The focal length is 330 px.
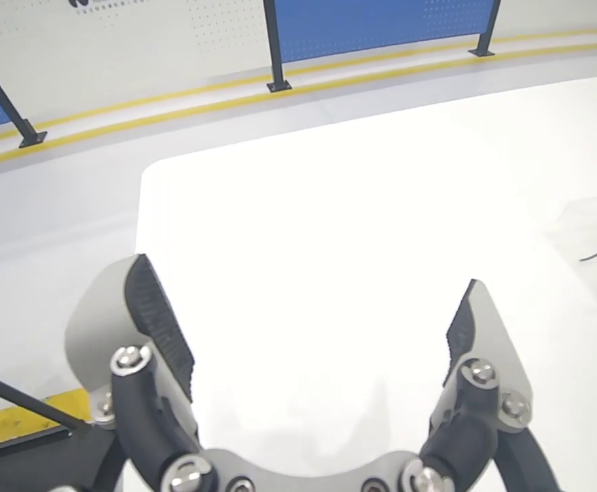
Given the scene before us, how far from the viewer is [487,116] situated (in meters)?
0.481

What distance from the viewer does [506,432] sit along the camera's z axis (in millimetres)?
77

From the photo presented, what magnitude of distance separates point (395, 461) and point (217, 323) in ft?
0.764

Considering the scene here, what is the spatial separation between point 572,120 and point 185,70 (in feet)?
6.303

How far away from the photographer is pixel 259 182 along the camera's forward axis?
414 mm

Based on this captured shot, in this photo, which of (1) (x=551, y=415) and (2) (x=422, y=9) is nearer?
(1) (x=551, y=415)

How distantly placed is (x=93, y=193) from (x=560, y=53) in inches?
124.12

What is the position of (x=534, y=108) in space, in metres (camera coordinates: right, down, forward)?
(0.358, -0.210, 0.485)

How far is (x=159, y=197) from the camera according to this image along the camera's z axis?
40.9 cm

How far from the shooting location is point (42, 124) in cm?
185.8

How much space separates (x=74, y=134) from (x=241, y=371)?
221.7 cm

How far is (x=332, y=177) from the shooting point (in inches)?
16.14

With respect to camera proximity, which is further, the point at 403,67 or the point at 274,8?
the point at 403,67

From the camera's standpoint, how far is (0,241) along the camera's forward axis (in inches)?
52.39

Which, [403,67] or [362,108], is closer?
[362,108]

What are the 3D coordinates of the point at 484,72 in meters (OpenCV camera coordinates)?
(1.187, -1.111, 2.066)

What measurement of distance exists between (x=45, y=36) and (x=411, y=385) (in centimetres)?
220.9

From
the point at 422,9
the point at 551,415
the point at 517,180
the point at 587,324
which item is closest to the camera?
the point at 551,415

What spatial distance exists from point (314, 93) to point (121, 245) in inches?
56.08

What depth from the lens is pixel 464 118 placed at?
48.3 cm

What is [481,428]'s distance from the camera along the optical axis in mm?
68

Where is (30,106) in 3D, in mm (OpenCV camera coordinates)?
(-1497, -783, 1799)

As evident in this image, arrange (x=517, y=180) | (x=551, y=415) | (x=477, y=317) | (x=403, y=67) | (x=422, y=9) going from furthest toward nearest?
(x=403, y=67) > (x=422, y=9) > (x=517, y=180) > (x=551, y=415) > (x=477, y=317)
